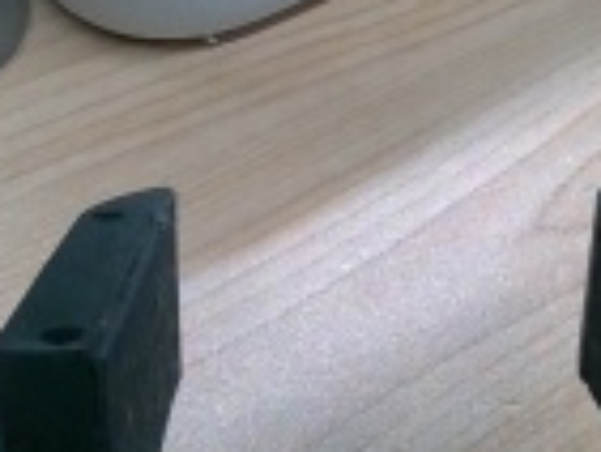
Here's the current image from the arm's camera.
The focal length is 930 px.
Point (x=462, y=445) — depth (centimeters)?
I'd say 12.9 cm.

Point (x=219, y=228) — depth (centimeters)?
I'd say 14.9 cm.

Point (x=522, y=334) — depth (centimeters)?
I'd say 14.1 cm.

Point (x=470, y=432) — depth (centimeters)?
I'd say 13.1 cm.

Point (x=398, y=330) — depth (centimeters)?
I'd say 14.0 cm.

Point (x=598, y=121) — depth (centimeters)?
I'd say 17.1 cm.

